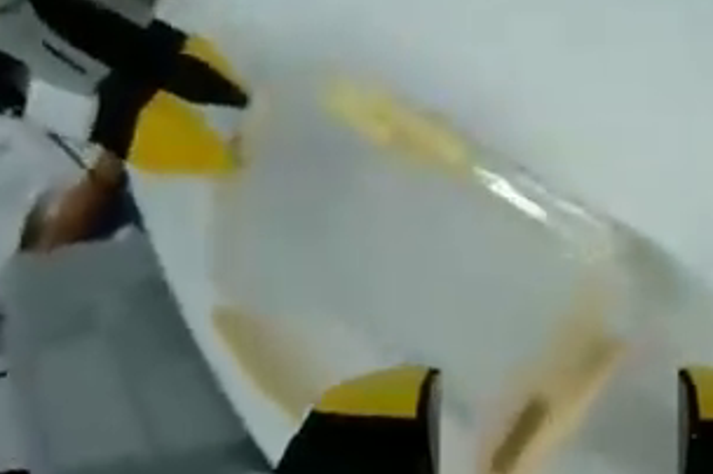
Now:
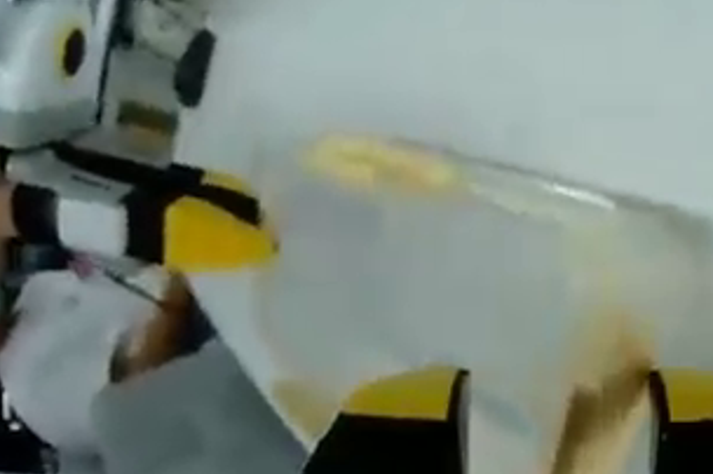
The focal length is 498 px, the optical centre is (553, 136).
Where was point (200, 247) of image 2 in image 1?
[165, 146]
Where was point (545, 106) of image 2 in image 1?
[544, 108]
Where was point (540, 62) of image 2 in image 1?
[552, 64]
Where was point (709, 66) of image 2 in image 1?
[710, 122]
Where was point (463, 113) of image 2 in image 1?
[460, 88]
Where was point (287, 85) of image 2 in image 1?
[285, 0]
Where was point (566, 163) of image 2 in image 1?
[549, 167]
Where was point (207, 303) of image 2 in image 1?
[140, 190]
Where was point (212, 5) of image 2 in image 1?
out of view
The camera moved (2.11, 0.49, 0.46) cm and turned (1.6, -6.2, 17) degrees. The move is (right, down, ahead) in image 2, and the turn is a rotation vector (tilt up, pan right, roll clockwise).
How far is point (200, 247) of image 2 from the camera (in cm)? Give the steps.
Same point in image 1: (165, 146)
Lens distortion: too large to triangulate
Estimated depth ≈ 20.1 cm
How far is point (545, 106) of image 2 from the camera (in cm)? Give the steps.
Same point in image 1: (544, 108)
Lens distortion: small
Corrected for the turn = (544, 108) rotated by (-1.6, 6.2, -17) degrees = (591, 118)
Parallax in x = 591 - 545 = 46 px
Pixels from centre = 591 - 553 = 38 px
Depth = (focal length · move right - pixels from centre · move ahead) / parallax = (498 · 2.11 - 38 · 0.46) / 46 = (1050.78 - 17.48) / 46 = 1033.3 / 46 = 22.5 cm
